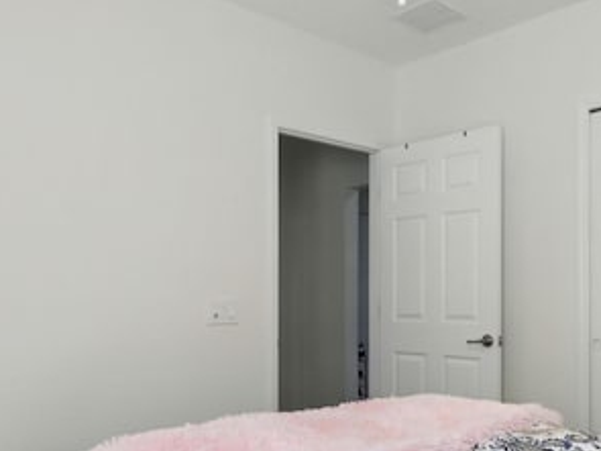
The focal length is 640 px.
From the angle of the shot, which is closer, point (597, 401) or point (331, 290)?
point (597, 401)

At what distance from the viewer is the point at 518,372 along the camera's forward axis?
3.30 meters

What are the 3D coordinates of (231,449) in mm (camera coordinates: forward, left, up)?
(1529, 167, -550)

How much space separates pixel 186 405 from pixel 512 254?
188cm

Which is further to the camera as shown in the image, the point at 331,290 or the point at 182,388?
the point at 331,290

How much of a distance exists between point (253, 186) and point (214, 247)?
15.6 inches

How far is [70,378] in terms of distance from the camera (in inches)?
105

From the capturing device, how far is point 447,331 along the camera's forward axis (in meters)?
3.52

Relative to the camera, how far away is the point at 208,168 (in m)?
3.21

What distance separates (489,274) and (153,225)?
174 cm

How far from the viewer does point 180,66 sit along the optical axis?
3179mm

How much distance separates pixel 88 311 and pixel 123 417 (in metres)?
0.49

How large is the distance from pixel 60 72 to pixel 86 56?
0.14 metres

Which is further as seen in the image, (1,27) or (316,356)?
(316,356)

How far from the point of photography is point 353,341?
16.7 feet

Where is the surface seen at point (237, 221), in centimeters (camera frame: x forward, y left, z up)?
(328, 31, 1)

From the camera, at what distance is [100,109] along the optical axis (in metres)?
2.90

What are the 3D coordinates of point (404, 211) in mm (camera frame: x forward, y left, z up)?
(3844, -633, 75)

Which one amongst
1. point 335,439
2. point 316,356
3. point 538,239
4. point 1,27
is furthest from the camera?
point 316,356

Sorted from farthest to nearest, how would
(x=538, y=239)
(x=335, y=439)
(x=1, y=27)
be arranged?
(x=538, y=239) > (x=1, y=27) > (x=335, y=439)

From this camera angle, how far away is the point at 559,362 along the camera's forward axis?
10.3 feet

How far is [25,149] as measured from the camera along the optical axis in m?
2.68

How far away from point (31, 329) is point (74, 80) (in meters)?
1.04
